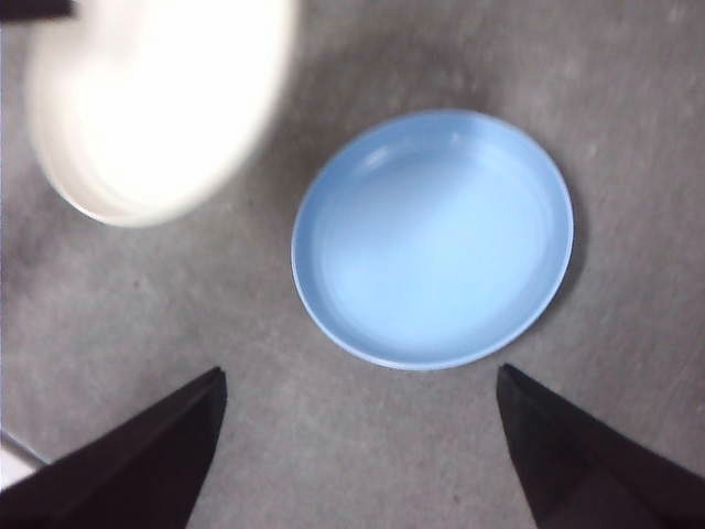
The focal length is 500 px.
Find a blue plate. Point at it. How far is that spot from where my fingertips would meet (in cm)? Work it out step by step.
Where the fingertips would meet: at (365, 382), depth ≈ 12.3 cm
Blue plate: at (432, 236), depth ≈ 37.4 cm
Forward = object depth − fingertip depth = 37.4 − 12.3 = 25.1 cm
Right of the fingertips ≈ 5.3 cm
Down from the fingertips ≈ -5.0 cm
Distance = √(forward² + right² + down²) = √(25.1² + 5.3² + (-5.0)²) = 26.1 cm
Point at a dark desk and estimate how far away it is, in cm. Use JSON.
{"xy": [133, 299], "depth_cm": 43.2}
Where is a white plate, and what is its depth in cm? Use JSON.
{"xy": [160, 99], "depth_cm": 29.5}
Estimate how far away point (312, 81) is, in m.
0.481
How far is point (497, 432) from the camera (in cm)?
31.3
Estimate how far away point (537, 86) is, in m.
0.408
